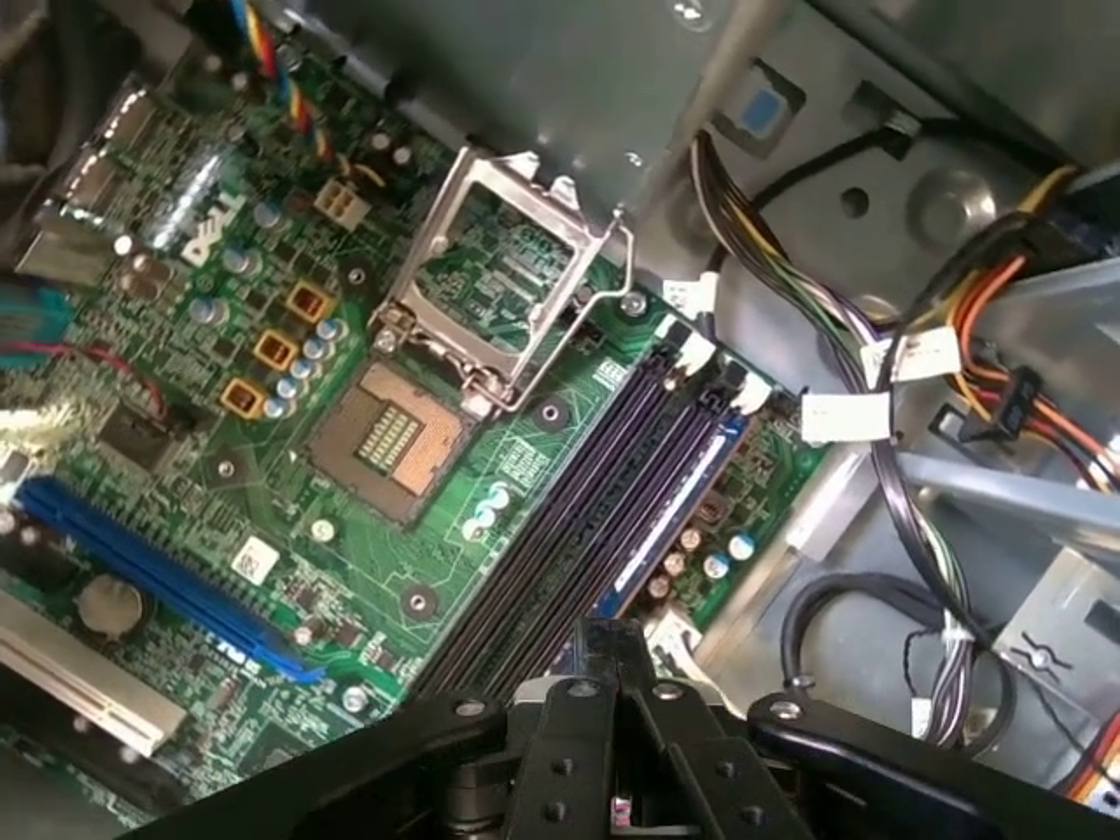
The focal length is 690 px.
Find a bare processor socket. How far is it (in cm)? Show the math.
Location: (392, 429)
Edge pixels: (353, 492), (424, 388)
Size in pixels = √((424 − 353)² + (492 − 388)²) = 126 px
Actual size ≈ 4.0 cm
Depth = focal length × actual size ÷ size in pixels = 690 × 4.0 ÷ 126 = 21.9 cm
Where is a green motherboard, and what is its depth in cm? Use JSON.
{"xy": [525, 471], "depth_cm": 22.3}
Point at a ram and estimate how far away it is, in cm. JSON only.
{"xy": [672, 501], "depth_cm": 21.0}
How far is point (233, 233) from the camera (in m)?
0.22
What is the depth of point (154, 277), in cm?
21.7
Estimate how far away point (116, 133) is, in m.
0.21
